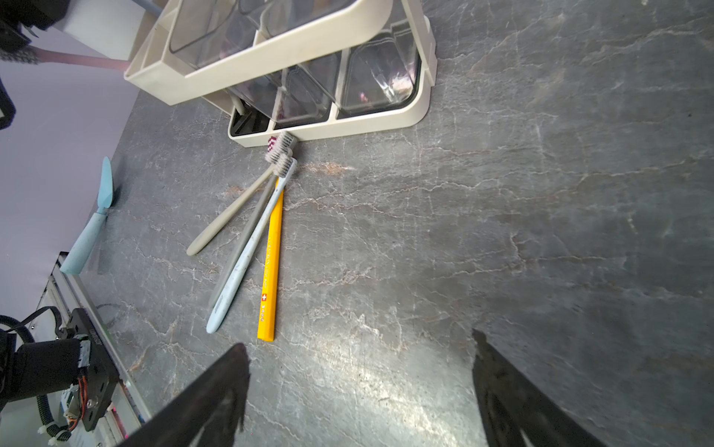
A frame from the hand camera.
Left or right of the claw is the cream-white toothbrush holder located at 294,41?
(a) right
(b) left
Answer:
b
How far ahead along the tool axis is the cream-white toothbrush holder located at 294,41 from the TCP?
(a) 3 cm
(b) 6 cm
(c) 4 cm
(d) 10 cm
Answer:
d
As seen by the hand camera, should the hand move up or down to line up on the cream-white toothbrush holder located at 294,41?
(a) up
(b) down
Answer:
a
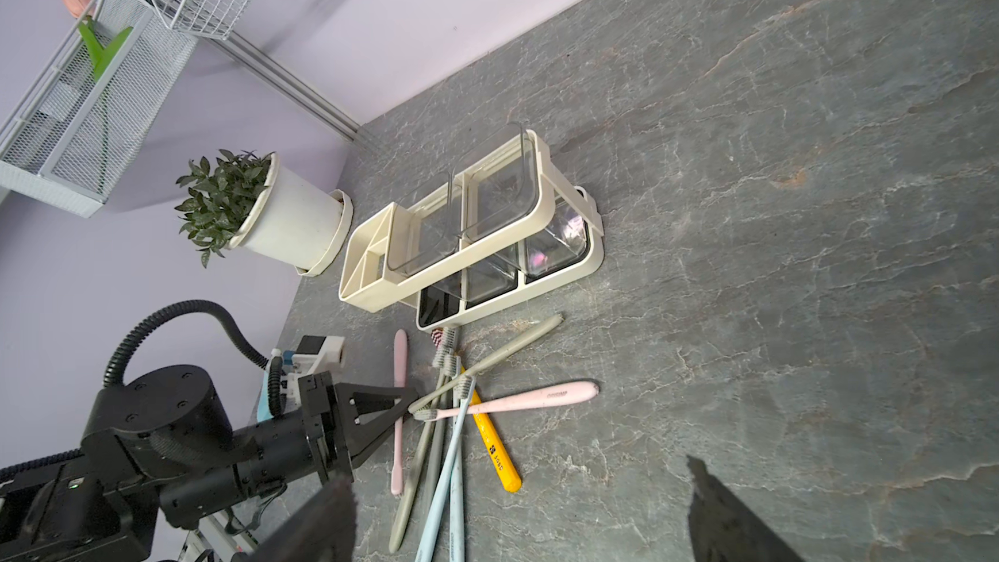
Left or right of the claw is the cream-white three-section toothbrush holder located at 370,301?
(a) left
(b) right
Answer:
a
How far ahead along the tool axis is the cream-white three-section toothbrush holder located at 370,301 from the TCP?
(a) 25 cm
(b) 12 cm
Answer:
a
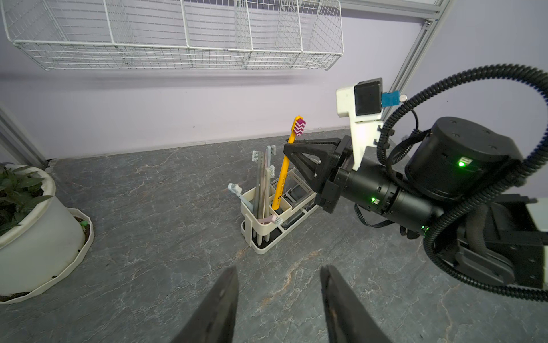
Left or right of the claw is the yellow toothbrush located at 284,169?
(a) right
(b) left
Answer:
a
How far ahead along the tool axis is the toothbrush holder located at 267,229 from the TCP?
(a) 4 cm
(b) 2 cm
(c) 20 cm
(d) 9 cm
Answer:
c
